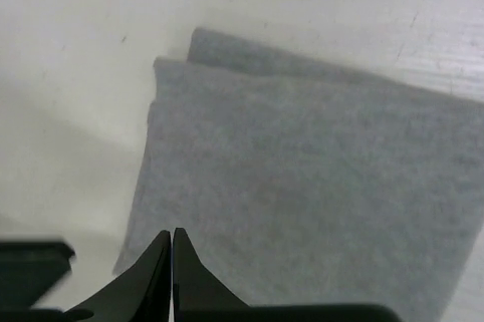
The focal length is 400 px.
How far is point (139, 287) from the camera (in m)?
0.091
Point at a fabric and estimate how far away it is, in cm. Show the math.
Pixel: (320, 183)
Endpoints: (145, 148), (476, 234)
Size in the image = √((476 − 145)² + (234 − 148)²) = 342 px
Real size ≈ 20.0 cm
Distance from the camera = focal length × real size / size in the image = 400 × 20.0 / 342 = 23.4 cm
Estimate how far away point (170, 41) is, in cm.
26.5
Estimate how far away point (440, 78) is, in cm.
20.2
